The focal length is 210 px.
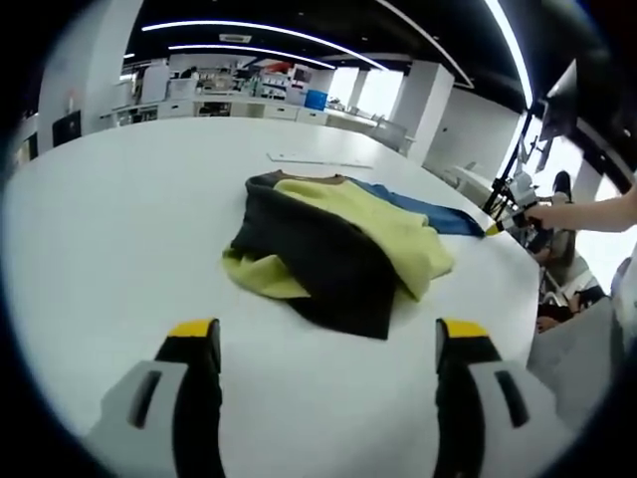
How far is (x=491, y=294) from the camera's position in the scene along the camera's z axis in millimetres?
256

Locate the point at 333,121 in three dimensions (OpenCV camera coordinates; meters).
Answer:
(0.099, -1.563, 2.625)

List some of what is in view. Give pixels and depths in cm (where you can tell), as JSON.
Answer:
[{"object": "big white table", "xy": [110, 220]}, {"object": "thin pale strip", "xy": [318, 159], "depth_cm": 49.6}]

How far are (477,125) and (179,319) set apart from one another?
564.6 cm

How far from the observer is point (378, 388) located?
0.127m

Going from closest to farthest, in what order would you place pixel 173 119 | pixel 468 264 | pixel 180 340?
pixel 180 340 < pixel 468 264 < pixel 173 119

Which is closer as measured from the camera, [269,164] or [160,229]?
[160,229]

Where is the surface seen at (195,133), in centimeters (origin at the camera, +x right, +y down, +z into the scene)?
(-38.4, -29.6, 47.8)

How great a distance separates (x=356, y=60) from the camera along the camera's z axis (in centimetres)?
493.3

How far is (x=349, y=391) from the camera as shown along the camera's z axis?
0.122m

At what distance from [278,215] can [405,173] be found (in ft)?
1.857

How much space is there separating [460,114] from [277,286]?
5.777 meters

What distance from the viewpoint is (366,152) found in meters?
0.723

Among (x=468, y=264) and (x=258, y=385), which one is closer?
(x=258, y=385)

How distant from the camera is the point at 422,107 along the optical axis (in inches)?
136.45

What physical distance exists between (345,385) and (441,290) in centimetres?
17.7

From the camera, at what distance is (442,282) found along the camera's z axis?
0.819 ft

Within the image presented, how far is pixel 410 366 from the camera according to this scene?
0.480ft
